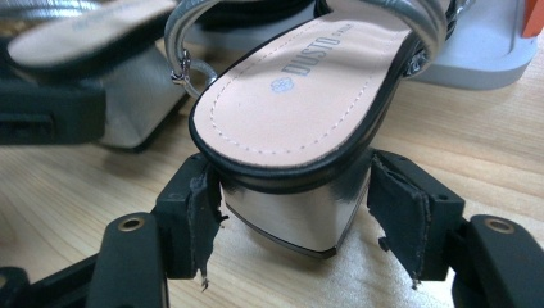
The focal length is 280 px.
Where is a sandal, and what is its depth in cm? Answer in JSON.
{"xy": [288, 116], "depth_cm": 6.9}
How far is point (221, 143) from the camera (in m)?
0.07
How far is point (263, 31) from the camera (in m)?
0.20
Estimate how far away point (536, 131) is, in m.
0.13
